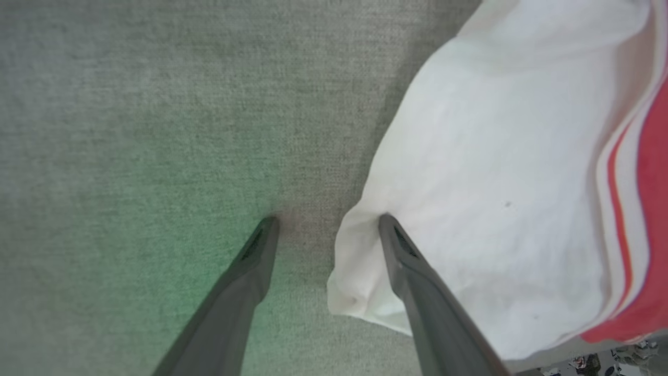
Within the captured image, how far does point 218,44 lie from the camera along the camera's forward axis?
71mm

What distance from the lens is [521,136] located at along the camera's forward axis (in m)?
0.085

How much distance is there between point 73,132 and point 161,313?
0.070 metres

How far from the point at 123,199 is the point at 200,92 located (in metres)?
0.043

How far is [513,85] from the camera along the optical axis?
0.261ft

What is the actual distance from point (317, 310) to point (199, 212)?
0.194 ft

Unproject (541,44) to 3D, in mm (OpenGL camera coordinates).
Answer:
(66, 43, -76)

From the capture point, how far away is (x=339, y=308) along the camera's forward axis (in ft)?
0.319

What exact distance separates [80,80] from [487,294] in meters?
0.160

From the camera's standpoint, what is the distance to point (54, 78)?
6.9 cm

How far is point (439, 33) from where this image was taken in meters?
0.076

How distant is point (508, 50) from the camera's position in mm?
75

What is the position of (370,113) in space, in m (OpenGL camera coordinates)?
(0.012, 0.021, -0.081)

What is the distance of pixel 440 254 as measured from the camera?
9.5 cm

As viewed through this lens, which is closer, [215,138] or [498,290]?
[215,138]

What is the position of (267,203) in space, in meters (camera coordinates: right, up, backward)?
(-0.021, -0.008, -0.086)

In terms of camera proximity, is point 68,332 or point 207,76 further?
point 68,332

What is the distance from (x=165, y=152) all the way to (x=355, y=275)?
0.075 meters

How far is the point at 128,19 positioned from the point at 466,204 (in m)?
0.119

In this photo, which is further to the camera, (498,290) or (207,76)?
(498,290)

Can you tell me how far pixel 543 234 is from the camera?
0.101 m
